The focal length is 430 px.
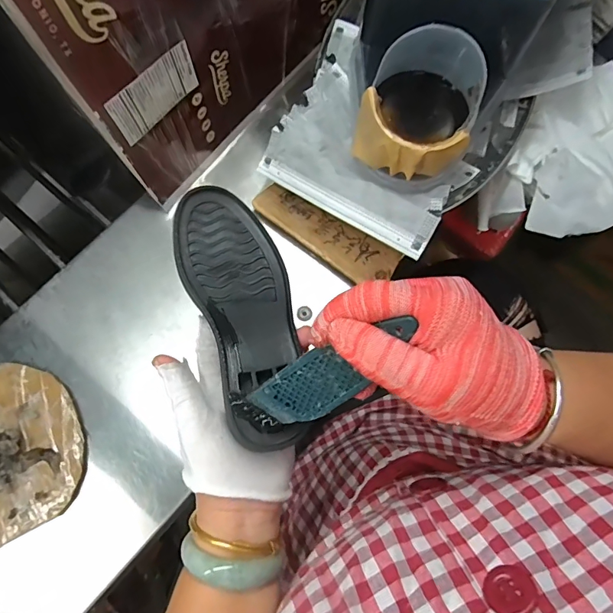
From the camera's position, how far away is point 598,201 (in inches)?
16.38

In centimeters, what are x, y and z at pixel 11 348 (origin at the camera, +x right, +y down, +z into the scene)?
(-27.9, 3.9, 40.4)

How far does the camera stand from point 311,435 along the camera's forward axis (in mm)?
585

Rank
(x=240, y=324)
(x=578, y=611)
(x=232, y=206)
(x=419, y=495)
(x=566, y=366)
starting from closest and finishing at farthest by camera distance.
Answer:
(x=578, y=611)
(x=566, y=366)
(x=419, y=495)
(x=240, y=324)
(x=232, y=206)

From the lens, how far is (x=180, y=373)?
282mm

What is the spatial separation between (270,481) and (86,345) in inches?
9.14

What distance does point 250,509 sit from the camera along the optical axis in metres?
0.28

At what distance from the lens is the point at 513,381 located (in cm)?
20.6

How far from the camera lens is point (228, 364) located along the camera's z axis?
29.0cm

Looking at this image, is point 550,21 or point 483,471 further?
point 550,21

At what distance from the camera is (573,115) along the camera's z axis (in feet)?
1.40

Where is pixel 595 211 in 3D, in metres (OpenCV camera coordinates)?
(0.280, -0.092, 0.416)

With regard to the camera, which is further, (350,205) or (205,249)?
(350,205)

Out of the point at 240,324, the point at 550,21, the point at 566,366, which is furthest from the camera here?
the point at 550,21

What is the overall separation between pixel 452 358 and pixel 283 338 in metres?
0.14

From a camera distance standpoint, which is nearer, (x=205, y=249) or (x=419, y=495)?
(x=419, y=495)

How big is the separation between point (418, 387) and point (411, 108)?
27.1 cm

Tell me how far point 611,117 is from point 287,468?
0.46m

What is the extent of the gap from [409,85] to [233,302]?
0.23 metres

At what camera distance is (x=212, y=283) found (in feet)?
1.05

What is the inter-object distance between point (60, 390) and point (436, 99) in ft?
1.39

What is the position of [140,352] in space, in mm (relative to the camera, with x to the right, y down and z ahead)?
(-156, 43, 401)

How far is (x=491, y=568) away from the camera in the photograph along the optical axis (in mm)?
218
